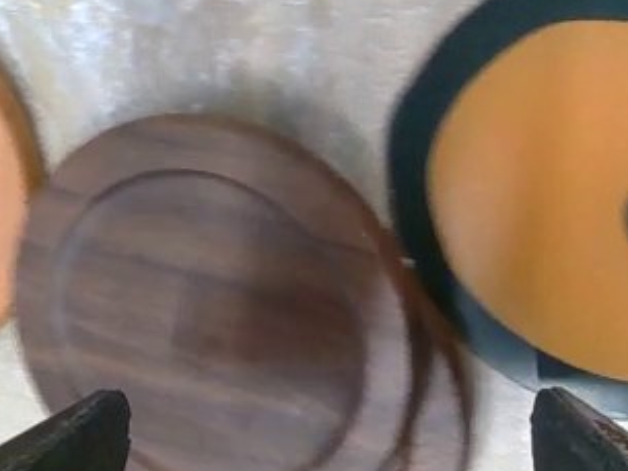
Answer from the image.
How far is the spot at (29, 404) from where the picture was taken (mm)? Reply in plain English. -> The spot at (29, 404) sits 203 mm from the camera.
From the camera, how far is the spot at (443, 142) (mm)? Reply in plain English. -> The distance from the camera to the spot at (443, 142) comes out to 151 mm.
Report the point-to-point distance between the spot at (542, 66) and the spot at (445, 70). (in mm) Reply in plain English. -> Going straight from the spot at (542, 66) to the spot at (445, 70) covers 17 mm.
